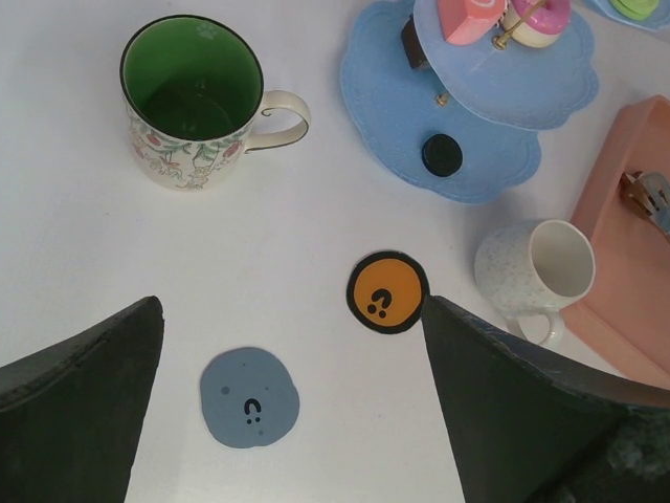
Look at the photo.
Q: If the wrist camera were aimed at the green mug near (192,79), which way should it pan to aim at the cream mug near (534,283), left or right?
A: right
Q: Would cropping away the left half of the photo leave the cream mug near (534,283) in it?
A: yes
